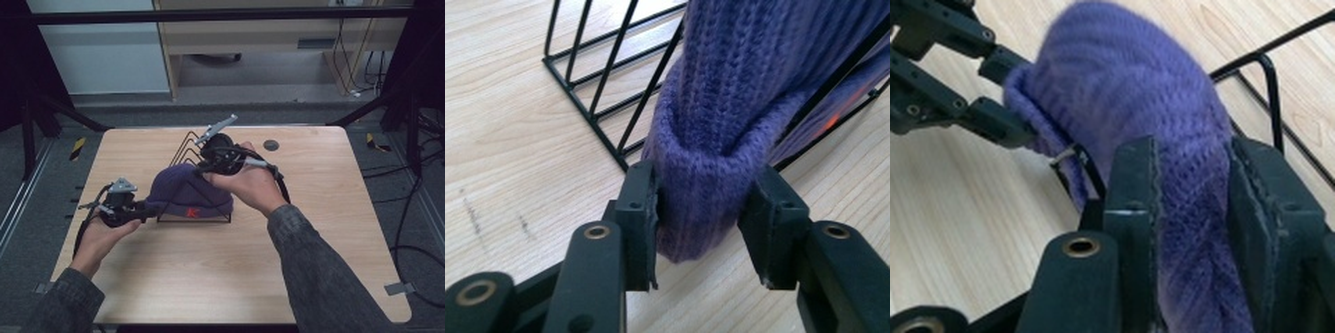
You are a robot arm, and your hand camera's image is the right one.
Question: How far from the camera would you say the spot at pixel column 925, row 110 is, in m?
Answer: 0.222

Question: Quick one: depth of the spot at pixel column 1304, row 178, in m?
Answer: 0.305

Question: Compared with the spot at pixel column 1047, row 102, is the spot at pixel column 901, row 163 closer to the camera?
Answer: No

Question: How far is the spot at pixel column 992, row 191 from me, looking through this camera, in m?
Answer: 0.323

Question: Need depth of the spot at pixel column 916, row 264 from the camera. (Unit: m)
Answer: 0.304

